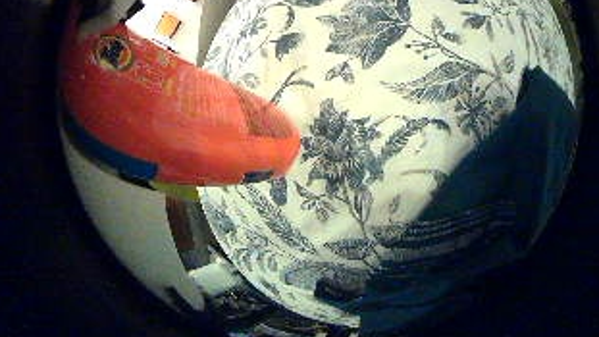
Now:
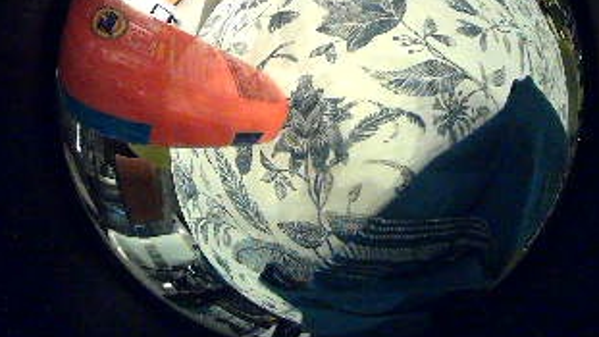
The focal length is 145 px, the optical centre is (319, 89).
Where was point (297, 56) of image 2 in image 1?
[313, 81]
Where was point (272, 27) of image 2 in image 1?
[279, 54]
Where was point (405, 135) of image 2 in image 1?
[433, 142]
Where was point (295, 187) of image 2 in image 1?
[336, 209]
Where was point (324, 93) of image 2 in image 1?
[349, 115]
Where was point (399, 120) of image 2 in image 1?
[426, 128]
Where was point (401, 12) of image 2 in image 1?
[407, 16]
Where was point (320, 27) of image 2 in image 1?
[330, 47]
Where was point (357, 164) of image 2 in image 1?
[393, 178]
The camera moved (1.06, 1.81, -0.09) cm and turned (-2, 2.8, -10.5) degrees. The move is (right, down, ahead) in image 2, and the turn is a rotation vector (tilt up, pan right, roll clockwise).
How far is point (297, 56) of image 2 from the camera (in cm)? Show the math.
In image 1: (313, 81)
Lens distortion: small
Corrected for the turn = (313, 81) rotated by (2, -2.8, 10.5) degrees = (308, 74)
Parallax in y = 74 − 56 = 18 px
Pixels from centre = 74 − 89 = -15 px
Depth = (focal length × move down − pixels from centre × move ahead) / parallax = (145 × 1.81 − (-15) × (-0.09)) / 18 = (262.45 − 1.35) / 18 = 261.1 / 18 = 14.5 cm
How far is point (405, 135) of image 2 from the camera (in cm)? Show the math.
In image 1: (433, 142)
Lens distortion: too large to triangulate
Estimated depth ≈ 9.7 cm
